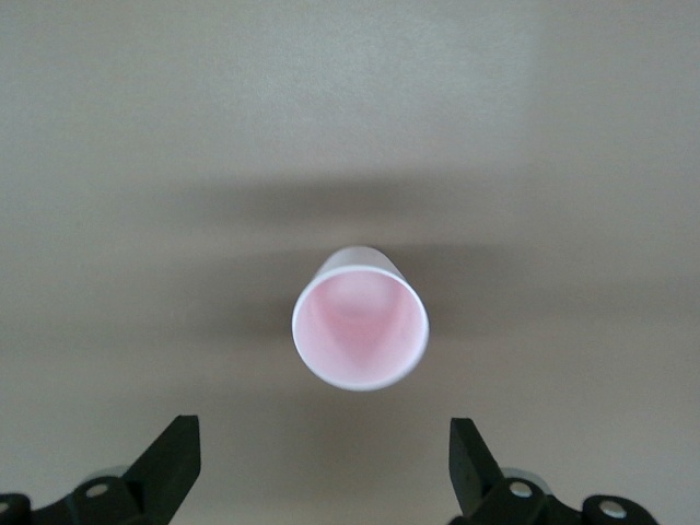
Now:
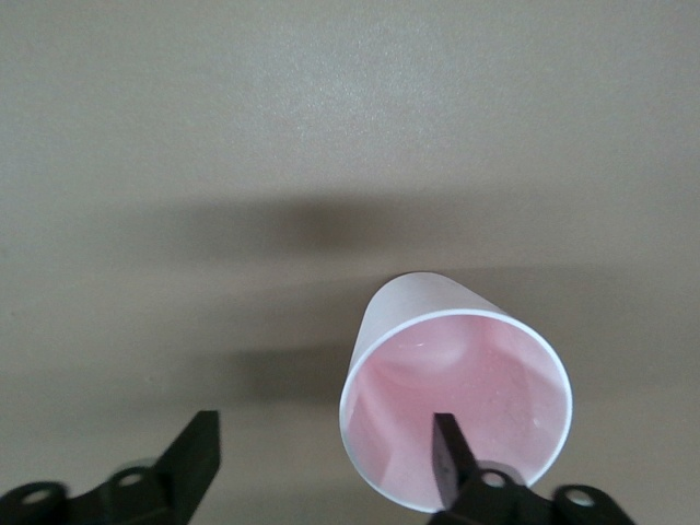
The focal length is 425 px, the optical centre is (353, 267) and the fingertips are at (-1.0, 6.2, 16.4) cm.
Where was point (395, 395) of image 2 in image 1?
[335, 324]
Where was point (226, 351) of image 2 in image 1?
[228, 297]
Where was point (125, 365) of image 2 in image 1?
[156, 305]
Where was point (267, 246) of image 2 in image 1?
[255, 222]
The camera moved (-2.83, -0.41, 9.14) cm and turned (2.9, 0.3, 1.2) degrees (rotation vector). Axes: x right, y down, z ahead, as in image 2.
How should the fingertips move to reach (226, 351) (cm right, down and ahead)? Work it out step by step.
Same point in image 1: (228, 297)
Lens distortion: small
Without the rotation = (228, 297) rotated by (-2.9, -0.3, -1.2) degrees = (226, 321)
Parallax in y = 321 - 351 = -30 px
Pixels from centre = 321 - 267 = 54 px
Depth = (focal length * move down - pixels from centre * move ahead) / parallax = (425 * (-0.41) - 54 * 9.14) / (-30) = (-174.25 - 493.56) / (-30) = -667.81 / (-30) = 22.3 cm
Right of the camera = (x - centre x) * depth / focal length = (226 - 353) * 22.3 / 425 = -6.7 cm
Down from the camera = (y - centre y) * depth / focal length = (351 - 267) * 22.3 / 425 = 4.4 cm
From the fingertips = (right, down, depth) - fingertips = (-6.7, 4.4, 22.3) - (-1.0, 6.2, 16.4) = (-5.7, -1.8, 5.9) cm
Between the fingers? no
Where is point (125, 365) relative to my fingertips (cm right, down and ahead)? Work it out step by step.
Same point in image 1: (156, 305)
Lens distortion: small
Without the rotation = (156, 305) rotated by (-2.9, -0.3, -1.2) degrees = (153, 331)
Parallax in y = 331 - 365 = -34 px
Pixels from centre = 331 - 267 = 64 px
Depth = (focal length * move down - pixels from centre * move ahead) / parallax = (425 * (-0.41) - 64 * 9.14) / (-34) = (-174.25 - 584.96) / (-34) = -759.21 / (-34) = 22.3 cm
Right of the camera = (x - centre x) * depth / focal length = (125 - 353) * 22.3 / 425 = -12.0 cm
Down from the camera = (y - centre y) * depth / focal length = (365 - 267) * 22.3 / 425 = 5.1 cm
From the fingertips = (right, down, depth) - fingertips = (-12.0, 5.1, 22.3) - (-1.0, 6.2, 16.4) = (-11.0, -1.1, 5.9) cm
Between the fingers? no
